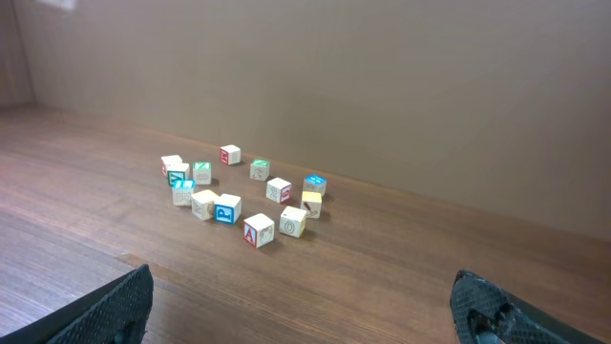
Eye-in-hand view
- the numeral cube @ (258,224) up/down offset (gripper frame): 15.8 centimeters down.
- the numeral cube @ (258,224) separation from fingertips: 31.3 centimeters.
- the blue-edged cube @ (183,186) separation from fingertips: 41.3 centimeters.
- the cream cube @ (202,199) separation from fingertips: 37.4 centimeters.
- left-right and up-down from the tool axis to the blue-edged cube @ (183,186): 18.2 centimeters left; 14.4 centimeters down.
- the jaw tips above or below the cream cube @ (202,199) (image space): Below.
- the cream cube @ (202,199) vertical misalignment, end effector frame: 14.8 centimeters down.
